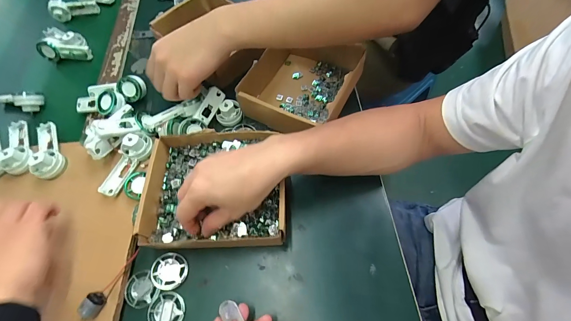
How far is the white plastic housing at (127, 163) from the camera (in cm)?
37.7
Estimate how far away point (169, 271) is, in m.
0.33
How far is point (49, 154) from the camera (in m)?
0.39
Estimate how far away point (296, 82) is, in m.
0.41
